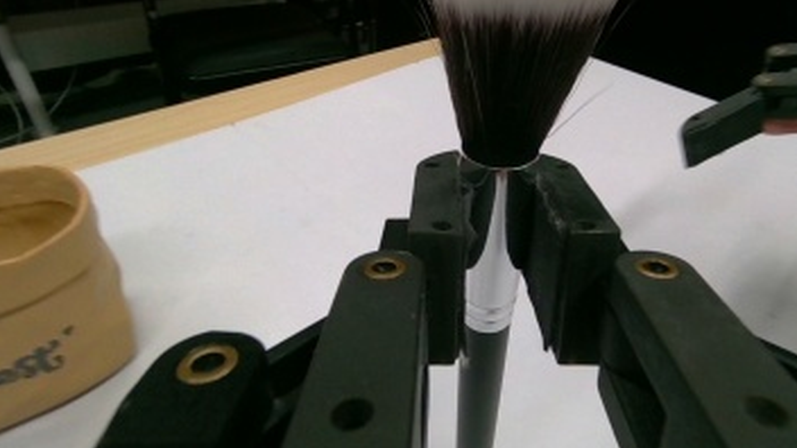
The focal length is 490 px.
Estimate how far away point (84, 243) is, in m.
0.182
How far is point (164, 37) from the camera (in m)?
1.040
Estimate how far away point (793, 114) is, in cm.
22.2
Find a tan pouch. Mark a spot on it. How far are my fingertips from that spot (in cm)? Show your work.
Where the fingertips would meet: at (503, 203), depth ≈ 11.2 cm
Tan pouch: at (35, 286), depth ≈ 16.9 cm
Forward = object depth − fingertip depth = 16.9 − 11.2 = 5.7 cm
Right of the fingertips ≈ -15.7 cm
Down from the fingertips ≈ 3.0 cm
Distance = √(forward² + right² + down²) = √(5.7² + (-15.7)² + 3.0²) = 17.0 cm
